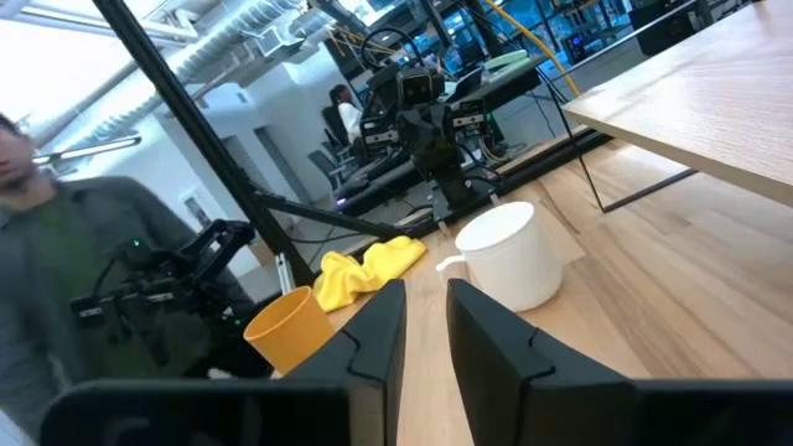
Q1. If the yellow cup and the white mug were packed into a tray keeping their left-to-right order from the photo, which end would the white mug go in, left or right?
A1. right

Q2. In OpenGL-style texture coordinates with v = 0 at the bottom of the image, which has the smaller v, the white mug or the yellow cup?
A2. the yellow cup

Q3. If I want to set a napkin beside the yellow cup on the side away from the white mug, which side of the yellow cup is that in the image, left or right?
A3. left

